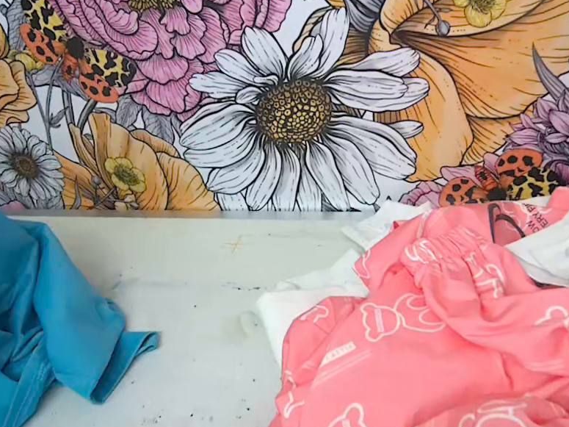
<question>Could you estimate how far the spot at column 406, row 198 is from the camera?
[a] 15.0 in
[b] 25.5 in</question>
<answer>[b] 25.5 in</answer>
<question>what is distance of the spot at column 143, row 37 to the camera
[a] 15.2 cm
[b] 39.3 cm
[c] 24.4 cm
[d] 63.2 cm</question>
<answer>[d] 63.2 cm</answer>
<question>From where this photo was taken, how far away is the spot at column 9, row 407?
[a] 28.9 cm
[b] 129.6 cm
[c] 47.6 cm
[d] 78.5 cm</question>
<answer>[c] 47.6 cm</answer>
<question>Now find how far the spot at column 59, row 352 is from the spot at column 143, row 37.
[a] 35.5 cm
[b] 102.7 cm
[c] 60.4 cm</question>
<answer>[a] 35.5 cm</answer>
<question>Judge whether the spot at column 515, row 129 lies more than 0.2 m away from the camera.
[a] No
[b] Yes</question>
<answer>[b] Yes</answer>
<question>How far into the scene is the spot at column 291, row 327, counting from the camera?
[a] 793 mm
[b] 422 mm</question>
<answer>[b] 422 mm</answer>
